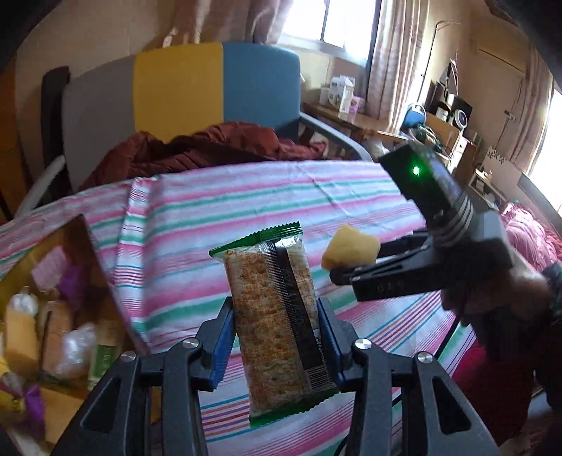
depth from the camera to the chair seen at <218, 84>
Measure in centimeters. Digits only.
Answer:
68.5
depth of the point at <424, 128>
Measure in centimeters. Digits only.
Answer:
135.5
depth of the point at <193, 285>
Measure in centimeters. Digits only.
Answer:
22.3
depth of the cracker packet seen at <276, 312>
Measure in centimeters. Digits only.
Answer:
10.3
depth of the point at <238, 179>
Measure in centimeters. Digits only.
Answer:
39.3
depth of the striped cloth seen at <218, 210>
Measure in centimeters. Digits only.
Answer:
32.0
